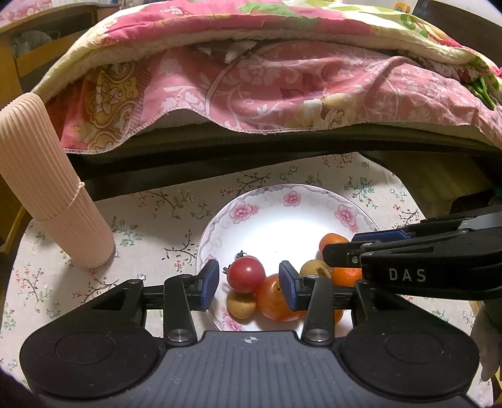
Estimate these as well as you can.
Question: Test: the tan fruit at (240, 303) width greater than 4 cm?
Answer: No

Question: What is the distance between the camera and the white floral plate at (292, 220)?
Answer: 25.1 cm

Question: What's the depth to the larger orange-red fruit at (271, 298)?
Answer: 16.5 cm

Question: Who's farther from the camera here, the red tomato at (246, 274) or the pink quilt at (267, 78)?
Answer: The pink quilt

